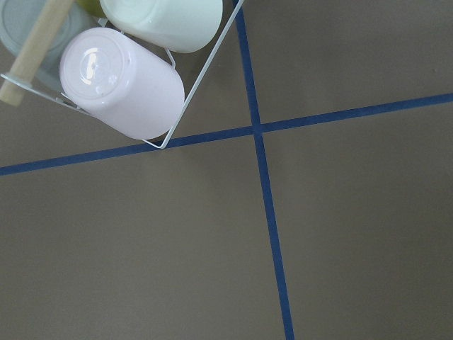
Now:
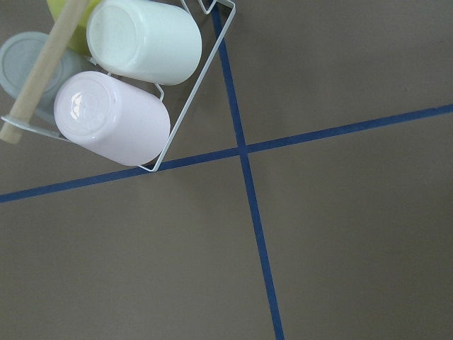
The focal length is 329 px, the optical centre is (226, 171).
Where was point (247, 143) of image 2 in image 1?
[262, 122]
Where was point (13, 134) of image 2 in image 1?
[14, 95]
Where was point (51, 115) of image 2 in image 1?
[55, 77]
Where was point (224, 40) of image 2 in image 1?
[241, 9]
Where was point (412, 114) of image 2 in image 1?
[438, 97]
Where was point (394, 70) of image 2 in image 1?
[422, 49]
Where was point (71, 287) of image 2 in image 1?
[71, 267]
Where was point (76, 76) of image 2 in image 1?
[86, 32]
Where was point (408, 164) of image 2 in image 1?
[432, 151]
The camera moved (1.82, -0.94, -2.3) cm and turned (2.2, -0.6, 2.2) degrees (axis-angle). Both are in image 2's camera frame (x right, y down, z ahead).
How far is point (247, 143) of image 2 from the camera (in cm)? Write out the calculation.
In image 1: (262, 122)
Lens distortion: small
Corrected for the turn = (262, 122) rotated by (-2.2, 0.6, -2.2) degrees = (264, 133)
Shift in x = 264 - 247 = 17 px
Pixels from centre = 264 - 226 = 38 px
Depth = (focal length * move right - pixels from centre * move ahead) / shift = (329 * 1.82 - 38 * (-2.3)) / 17 = (598.78 - (-87.4)) / 17 = 686.18 / 17 = 40.4 cm
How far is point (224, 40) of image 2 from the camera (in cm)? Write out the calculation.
In image 1: (241, 9)
Lens distortion: small
Corrected for the turn = (241, 9) rotated by (-2.2, 0.6, -2.2) degrees = (238, 24)
Shift in y = 24 - 40 = -16 px
Pixels from centre = 24 - 171 = -147 px
Depth = (focal length * move down - pixels from centre * move ahead) / shift = (329 * (-0.94) - (-147) * (-2.3)) / (-16) = (-309.26 - 338.1) / (-16) = -647.36 / (-16) = 40.5 cm
